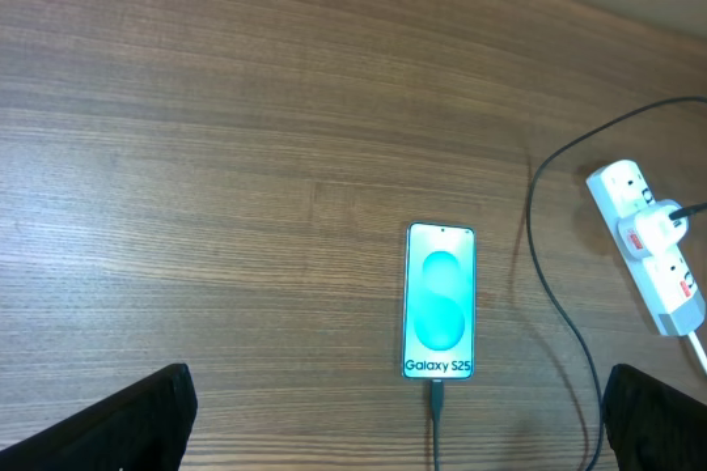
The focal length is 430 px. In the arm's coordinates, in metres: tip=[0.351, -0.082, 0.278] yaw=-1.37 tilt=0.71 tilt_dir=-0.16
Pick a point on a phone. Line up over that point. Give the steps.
Phone: at (439, 293)
Spot straight below the gripper: (305, 336)
Gap right in the image ≈ 0.123 m
Gap up in the image ≈ 0.040 m
Image right, in the arm's axes = (cos(yaw), sin(yaw)) = (cos(-1.37), sin(-1.37)) = (0.199, -0.980)
Image up, in the arm's axes = (-sin(yaw), cos(yaw)) = (0.980, 0.199)
Move = gap right × image right + gap up × image up = 0.123 × (0.199, -0.980) + 0.040 × (0.980, 0.199) = (0.064, -0.113) m
Goal = tip + move = (0.351, -0.082) + (0.064, -0.113) = (0.415, -0.195) m
Length of the move = √(0.064² + (-0.113)²) = 0.130 m
Lined up before moving (within 0.02 m)? 0.130 ≥ 0.02, so no
